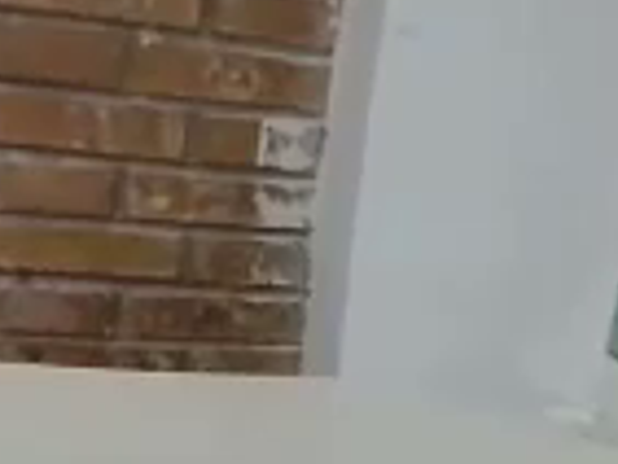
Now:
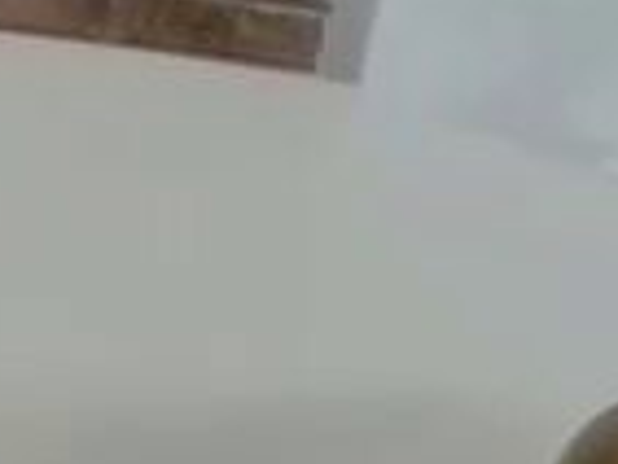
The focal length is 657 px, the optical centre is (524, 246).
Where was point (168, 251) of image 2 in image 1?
out of view
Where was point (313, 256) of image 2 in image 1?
out of view
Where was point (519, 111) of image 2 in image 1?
[476, 374]
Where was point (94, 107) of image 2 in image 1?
[129, 434]
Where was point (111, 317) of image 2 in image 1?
out of view
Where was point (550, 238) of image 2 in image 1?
out of view
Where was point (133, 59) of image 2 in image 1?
[153, 380]
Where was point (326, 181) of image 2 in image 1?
out of view
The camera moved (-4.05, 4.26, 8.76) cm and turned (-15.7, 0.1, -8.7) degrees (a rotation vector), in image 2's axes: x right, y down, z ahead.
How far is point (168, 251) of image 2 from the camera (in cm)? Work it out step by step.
In image 1: out of view, so can't triangulate
Depth by eye ≈ 21.6 cm
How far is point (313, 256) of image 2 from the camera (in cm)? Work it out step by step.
In image 1: out of view, so can't triangulate
Depth by eye ≈ 24.4 cm
